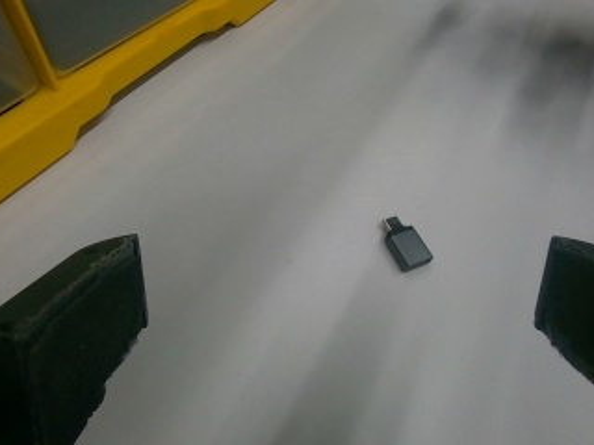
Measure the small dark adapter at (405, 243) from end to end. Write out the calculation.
Actual size: about 2.6 cm
Edges: (390, 218), (419, 266)
Size in pixels = sqrt((419 - 390)^2 + (266 - 218)^2) = 56 px
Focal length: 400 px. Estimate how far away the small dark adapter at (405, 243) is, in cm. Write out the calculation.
Depth = focal length * actual size / size in pixels = 400 * 2.6 / 56 = 18.6 cm
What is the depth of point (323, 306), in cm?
16.6
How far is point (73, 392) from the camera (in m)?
0.06
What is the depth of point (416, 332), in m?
0.17
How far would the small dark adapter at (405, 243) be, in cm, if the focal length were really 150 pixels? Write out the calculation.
Depth = focal length * actual size / size in pixels = 150 * 2.6 / 56 = 7.0 cm
